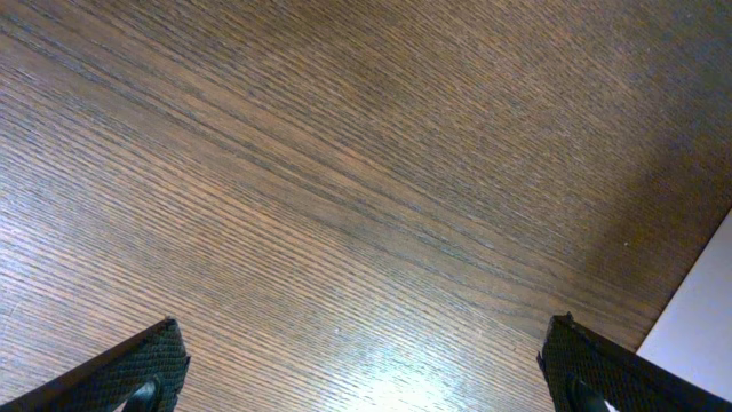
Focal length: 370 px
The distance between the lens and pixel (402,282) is 160 mm.
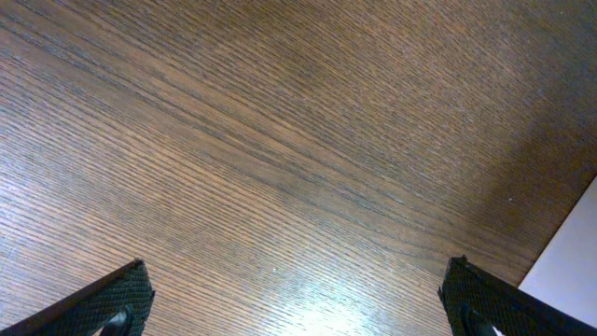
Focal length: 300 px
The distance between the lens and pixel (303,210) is 156 mm.
